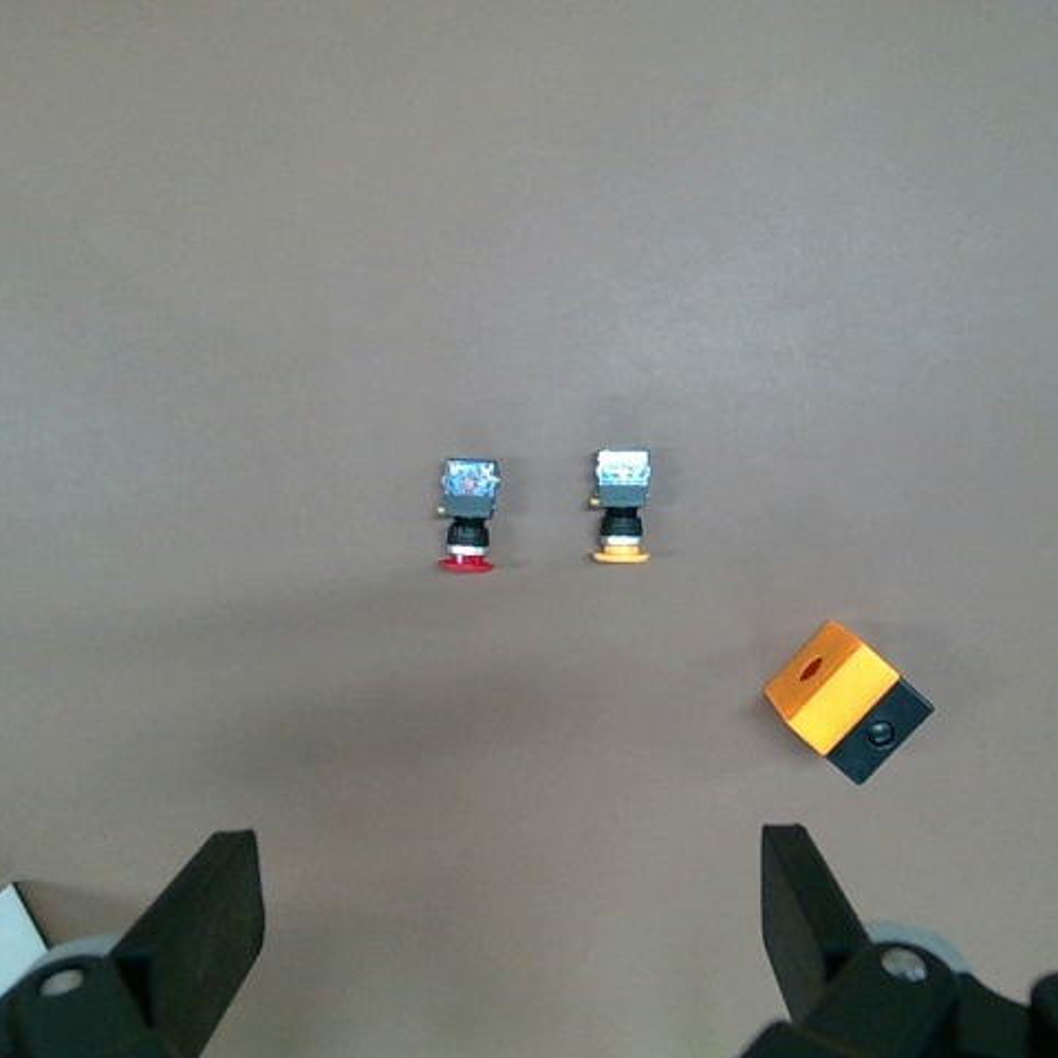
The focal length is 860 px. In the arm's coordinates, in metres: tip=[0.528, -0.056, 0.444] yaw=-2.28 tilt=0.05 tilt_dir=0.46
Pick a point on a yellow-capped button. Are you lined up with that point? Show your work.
Yellow-capped button: at (622, 514)
Where the gripper would land: (574, 554)
Gap right in the image ≈ 0.034 m
Gap up in the image ≈ 0.031 m
Image right, in the arm's axes = (cos(yaw), sin(yaw)) = (cos(-2.28), sin(-2.28)) = (-0.651, -0.759)
Image up, in the arm's axes = (-sin(yaw), cos(yaw)) = (0.759, -0.651)
Move = gap right × image right + gap up × image up = 0.034 × (-0.651, -0.759) + 0.031 × (0.759, -0.651) = (0.001, -0.046) m
Target = tip + move = (0.528, -0.056) + (0.001, -0.046) = (0.529, -0.102) m
Length of the move = √(0.001² + (-0.046)²) = 0.046 m
Lined up (within 0.02 m)? 0.046 ≥ 0.02, so no
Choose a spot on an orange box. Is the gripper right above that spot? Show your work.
Orange box: at (845, 702)
Where the gripper would land: (574, 554)
Gap right in the image ≈ 0.173 m
Gap up in the image ≈ -0.087 m
Image right, in the arm's axes = (cos(yaw), sin(yaw)) = (cos(-2.28), sin(-2.28)) = (-0.651, -0.759)
Image up, in the arm's axes = (-sin(yaw), cos(yaw)) = (0.759, -0.651)
Move = gap right × image right + gap up × image up = 0.173 × (-0.651, -0.759) + (-0.087) × (0.759, -0.651) = (-0.179, -0.075) m
Target = tip + move = (0.528, -0.056) + (-0.179, -0.075) = (0.349, -0.131) m
Length of the move = √((-0.179)² + (-0.075)²) = 0.194 m
Lined up (within 0.02 m)? 0.194 ≥ 0.02, so no
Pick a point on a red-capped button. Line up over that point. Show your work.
Red-capped button: at (468, 519)
Where the gripper would land: (574, 554)
Gap right in the image ≈ -0.072 m
Gap up in the image ≈ 0.029 m
Image right, in the arm's axes = (cos(yaw), sin(yaw)) = (cos(-2.28), sin(-2.28)) = (-0.651, -0.759)
Image up, in the arm's axes = (-sin(yaw), cos(yaw)) = (0.759, -0.651)
Move = gap right × image right + gap up × image up = -0.072 × (-0.651, -0.759) + 0.029 × (0.759, -0.651) = (0.069, 0.036) m
Target = tip + move = (0.528, -0.056) + (0.069, 0.036) = (0.597, -0.020) m
Length of the move = √(0.069² + 0.036²) = 0.078 m
Lined up before moving (within 0.02 m)? 0.078 ≥ 0.02, so no
